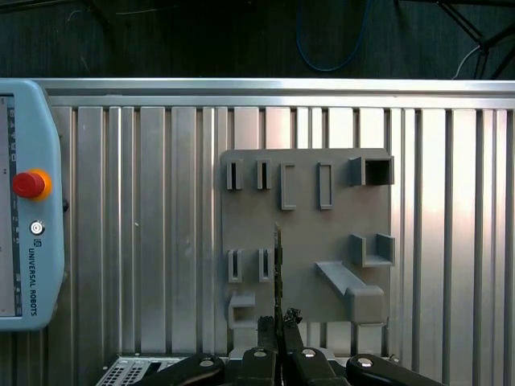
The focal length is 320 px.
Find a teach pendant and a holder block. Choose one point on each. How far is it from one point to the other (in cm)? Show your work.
Teach pendant: pixel (24, 202), depth ≈ 36.2 cm
Holder block: pixel (322, 242), depth ≈ 39.6 cm
Offset across the image ≈ 35.2 cm
Depth offset = 39.6 - 36.2 = 3.4 cm
Straight-line distance = sqrt(offset across the image^2 + depth offset^2) = sqrt(35.2^2 + 3.4^2) = 35.4 cm
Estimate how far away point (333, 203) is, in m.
0.39
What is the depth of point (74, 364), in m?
0.40
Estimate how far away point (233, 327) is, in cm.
36.0
